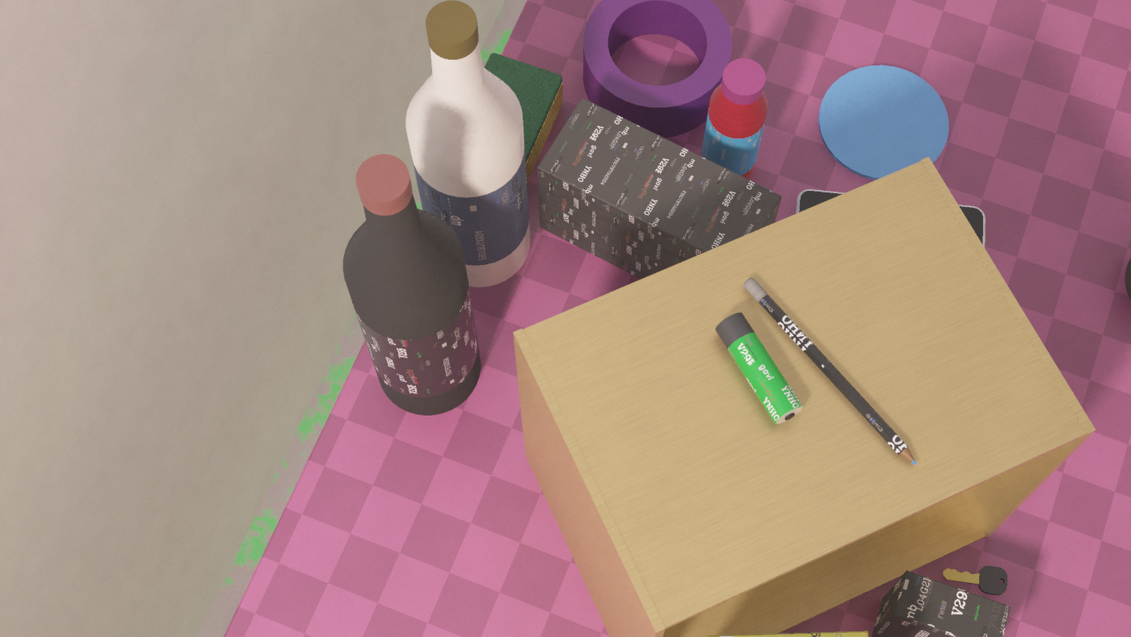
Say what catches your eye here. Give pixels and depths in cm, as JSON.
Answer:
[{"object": "pencil", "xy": [829, 369], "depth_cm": 88.5}]

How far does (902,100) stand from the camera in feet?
4.022

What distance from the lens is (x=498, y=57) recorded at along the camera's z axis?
3.938 ft

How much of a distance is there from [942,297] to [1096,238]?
335 mm

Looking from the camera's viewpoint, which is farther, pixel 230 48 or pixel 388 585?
pixel 230 48

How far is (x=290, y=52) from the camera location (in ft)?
4.558

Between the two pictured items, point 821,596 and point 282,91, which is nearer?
point 821,596

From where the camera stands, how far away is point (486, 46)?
201.1 cm

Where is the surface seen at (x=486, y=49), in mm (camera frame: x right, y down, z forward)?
(-101, -345, 2009)

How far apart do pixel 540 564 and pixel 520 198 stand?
255 mm

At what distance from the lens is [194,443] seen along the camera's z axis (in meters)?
1.504

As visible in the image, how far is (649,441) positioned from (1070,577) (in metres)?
0.386

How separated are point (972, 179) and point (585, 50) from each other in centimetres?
31.4

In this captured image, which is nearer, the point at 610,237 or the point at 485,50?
the point at 610,237

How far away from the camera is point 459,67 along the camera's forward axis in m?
0.927

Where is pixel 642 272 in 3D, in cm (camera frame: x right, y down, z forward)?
(5.7, -3.4, 116.0)

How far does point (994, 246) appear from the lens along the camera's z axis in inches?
46.57

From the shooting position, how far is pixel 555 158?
43.38 inches
